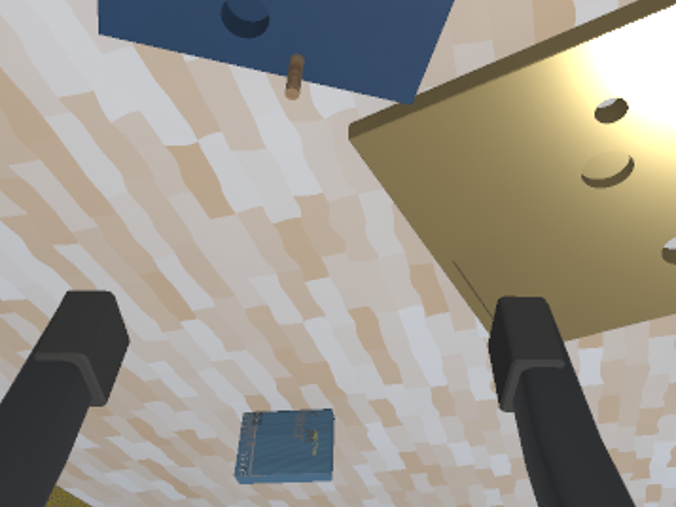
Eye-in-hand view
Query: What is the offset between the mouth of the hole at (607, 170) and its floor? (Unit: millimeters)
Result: 6
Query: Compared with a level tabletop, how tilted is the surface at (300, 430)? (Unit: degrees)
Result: 90
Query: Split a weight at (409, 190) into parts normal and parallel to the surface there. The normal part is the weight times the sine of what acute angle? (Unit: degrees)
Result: 90
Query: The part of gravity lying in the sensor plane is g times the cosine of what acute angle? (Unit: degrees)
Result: 39
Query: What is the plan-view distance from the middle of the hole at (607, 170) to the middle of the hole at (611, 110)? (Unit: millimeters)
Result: 34
